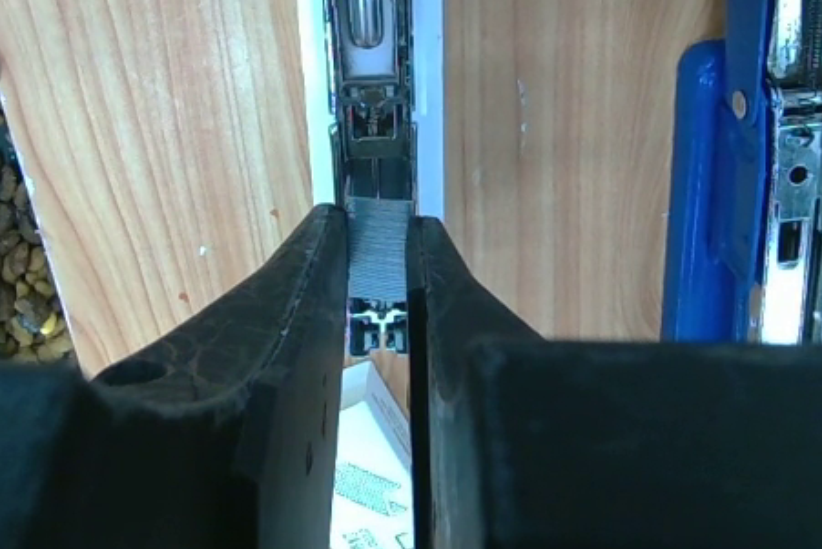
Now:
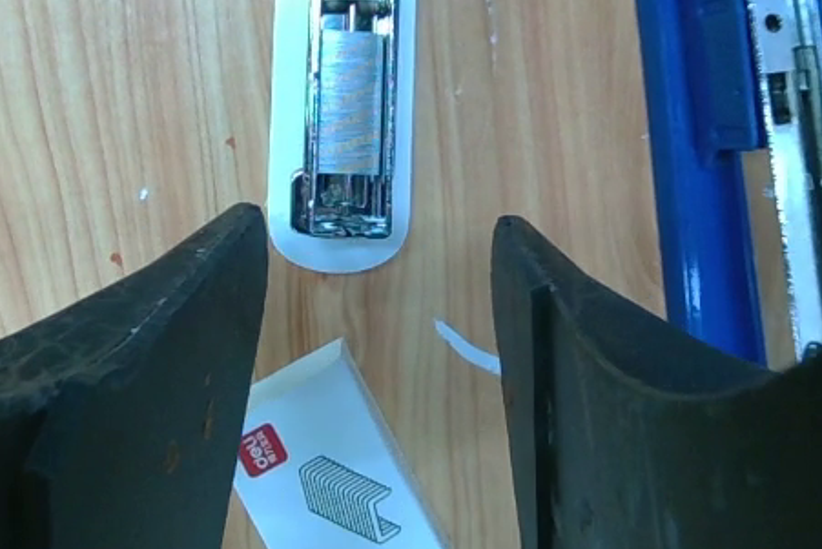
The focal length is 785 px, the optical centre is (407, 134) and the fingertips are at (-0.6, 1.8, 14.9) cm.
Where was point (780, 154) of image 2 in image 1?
[776, 290]
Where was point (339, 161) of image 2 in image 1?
[369, 293]
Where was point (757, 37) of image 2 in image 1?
[777, 189]
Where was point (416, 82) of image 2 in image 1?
[445, 166]
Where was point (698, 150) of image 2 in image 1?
[709, 250]
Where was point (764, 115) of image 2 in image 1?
[767, 258]
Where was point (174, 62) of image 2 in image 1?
[221, 147]
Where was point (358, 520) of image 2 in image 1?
[379, 504]
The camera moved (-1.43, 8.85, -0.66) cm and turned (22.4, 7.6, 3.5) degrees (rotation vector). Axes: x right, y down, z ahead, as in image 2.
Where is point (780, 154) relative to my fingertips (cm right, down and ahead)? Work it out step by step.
Match in image 1: (776, 290)
Lens distortion: small
Corrected for the turn = (776, 290) rotated by (-22.4, -7.6, -3.5) degrees = (723, 611)
Parallax in y = 611 - 154 = 457 px
Pixels from centre = 611 - 134 = 477 px
Depth = (focal length × move down - pixels from centre × move ahead) / parallax = (785 × 8.85 - 477 × (-0.66)) / 457 = (6947.25 - (-314.82)) / 457 = 7262.07 / 457 = 15.9 cm
Right of the camera = (x - centre x) × depth / focal length = (780 - 407) × 15.9 / 785 = 7.6 cm
Down from the camera = (y - centre y) × depth / focal length = (154 - 134) × 15.9 / 785 = 0.4 cm
Offset = (right, down, depth) - fingertips = (7.6, 0.4, 15.9) - (-0.6, 1.8, 14.9) = (8.2, -1.4, 1.0) cm
Is that point where the fingertips would close? no
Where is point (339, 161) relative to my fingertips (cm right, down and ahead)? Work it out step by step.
Match in image 1: (369, 293)
Lens distortion: small
Corrected for the turn = (369, 293) rotated by (-22.4, -7.6, -3.5) degrees = (268, 673)
Parallax in y = 673 - 161 = 512 px
Pixels from centre = 673 - 134 = 539 px
Depth = (focal length × move down - pixels from centre × move ahead) / parallax = (785 × 8.85 - 539 × (-0.66)) / 512 = (6947.25 - (-355.74)) / 512 = 7302.99 / 512 = 14.3 cm
Right of the camera = (x - centre x) × depth / focal length = (339 - 407) × 14.3 / 785 = -1.2 cm
Down from the camera = (y - centre y) × depth / focal length = (161 - 134) × 14.3 / 785 = 0.5 cm
Offset = (right, down, depth) - fingertips = (-1.2, 0.5, 14.3) - (-0.6, 1.8, 14.9) = (-0.6, -1.3, -0.6) cm
Is that point where the fingertips would close? maybe
